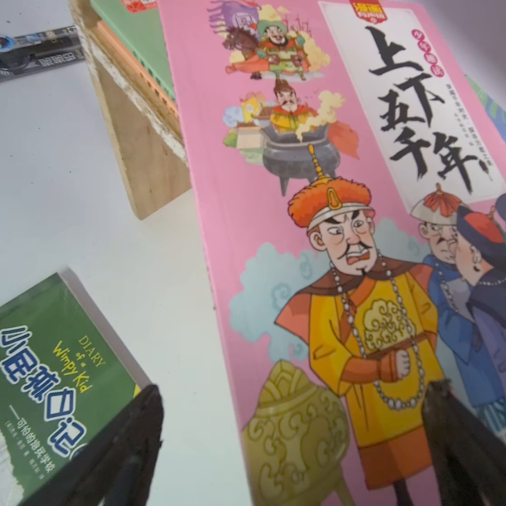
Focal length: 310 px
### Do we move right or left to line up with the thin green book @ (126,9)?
Left.

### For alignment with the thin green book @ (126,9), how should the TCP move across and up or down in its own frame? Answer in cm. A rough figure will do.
Left 8 cm and up 11 cm.

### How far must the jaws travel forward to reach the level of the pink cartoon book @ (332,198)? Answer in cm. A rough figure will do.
5 cm.

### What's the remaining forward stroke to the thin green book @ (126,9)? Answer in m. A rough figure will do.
0.11 m.

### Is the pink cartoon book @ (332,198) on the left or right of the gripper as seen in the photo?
Right.

